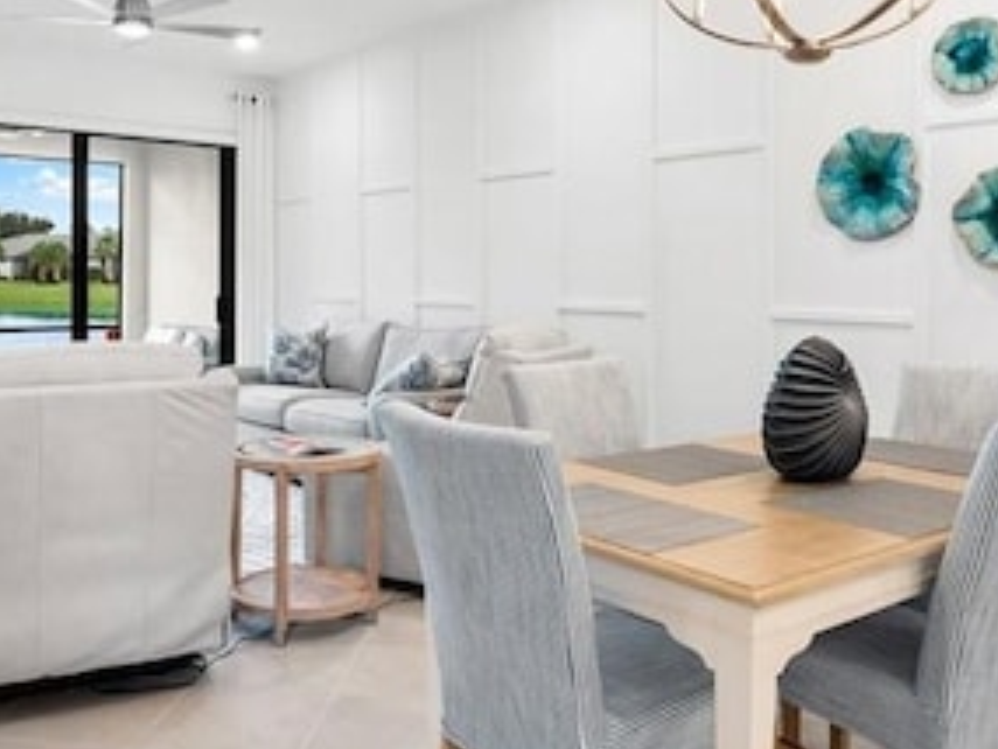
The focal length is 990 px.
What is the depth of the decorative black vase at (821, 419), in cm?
220.9
